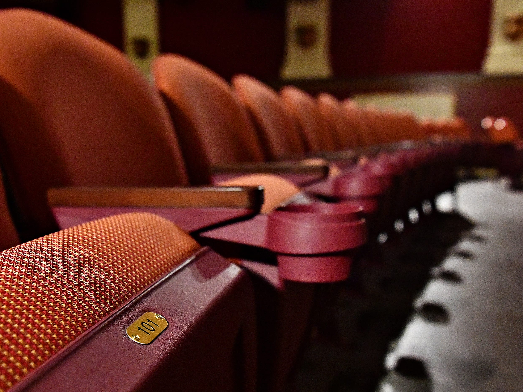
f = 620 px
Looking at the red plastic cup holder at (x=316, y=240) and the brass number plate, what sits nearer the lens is the brass number plate.
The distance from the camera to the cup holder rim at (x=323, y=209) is 67.5 cm.
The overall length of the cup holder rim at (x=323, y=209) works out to 9.5 cm.
